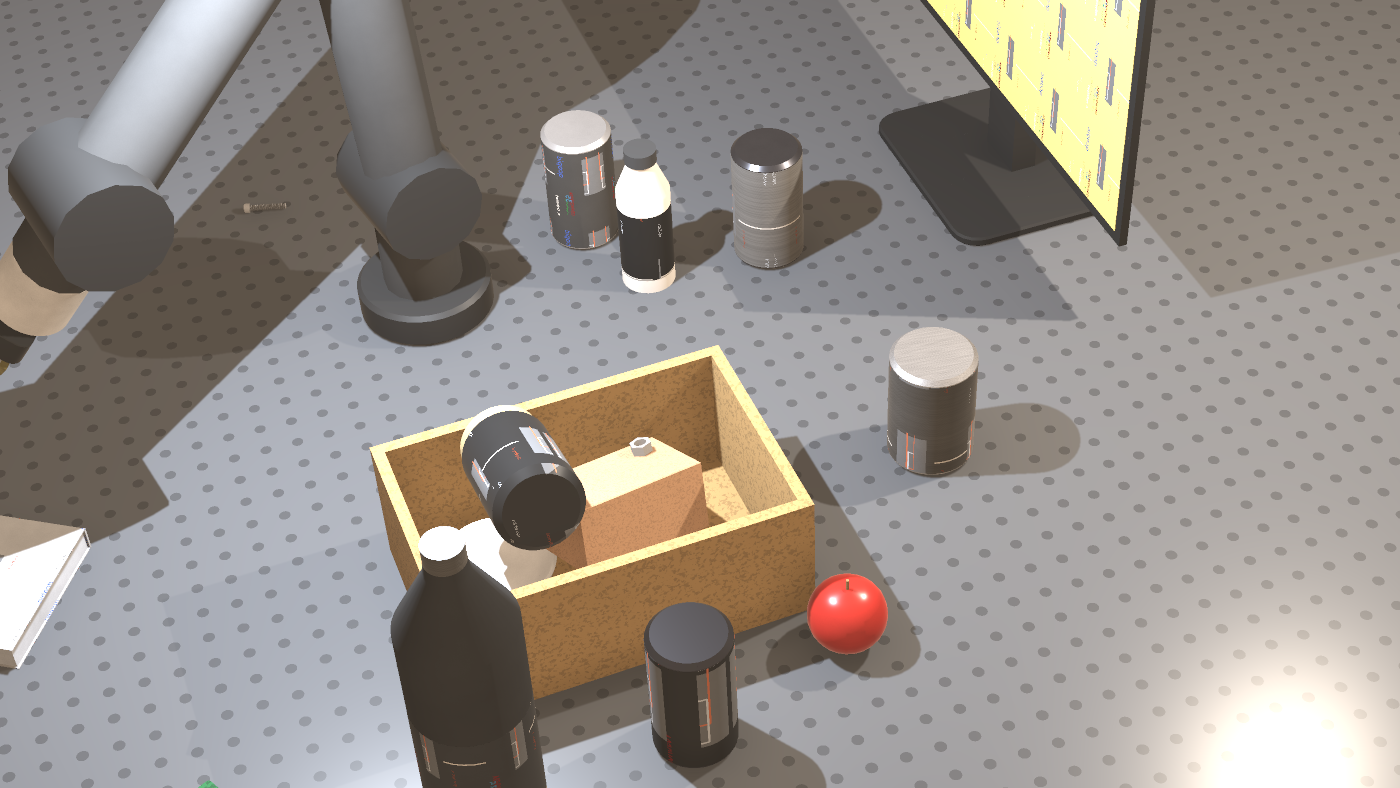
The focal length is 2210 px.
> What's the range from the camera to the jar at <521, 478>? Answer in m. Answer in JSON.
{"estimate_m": 1.65}
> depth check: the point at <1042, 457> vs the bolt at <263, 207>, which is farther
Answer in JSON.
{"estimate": "bolt at <263, 207>"}
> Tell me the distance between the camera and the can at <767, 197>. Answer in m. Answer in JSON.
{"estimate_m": 2.03}
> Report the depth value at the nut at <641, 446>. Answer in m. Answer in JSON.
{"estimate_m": 1.79}
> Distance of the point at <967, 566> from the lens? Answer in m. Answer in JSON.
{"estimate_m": 1.81}
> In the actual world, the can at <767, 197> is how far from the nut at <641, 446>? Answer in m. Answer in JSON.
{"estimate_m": 0.34}
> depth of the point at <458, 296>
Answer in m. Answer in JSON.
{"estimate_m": 2.03}
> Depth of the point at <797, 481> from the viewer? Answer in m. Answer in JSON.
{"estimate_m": 1.72}
